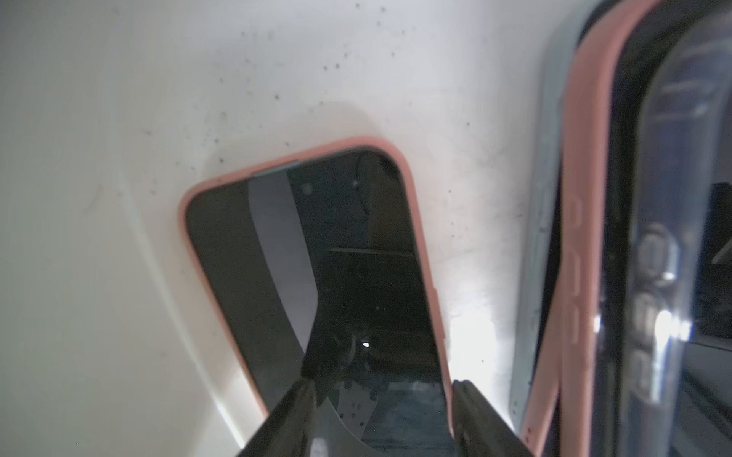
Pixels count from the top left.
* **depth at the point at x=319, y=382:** 10.3 cm
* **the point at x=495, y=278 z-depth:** 8.7 cm
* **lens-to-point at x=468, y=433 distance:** 7.3 cm
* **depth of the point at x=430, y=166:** 7.5 cm
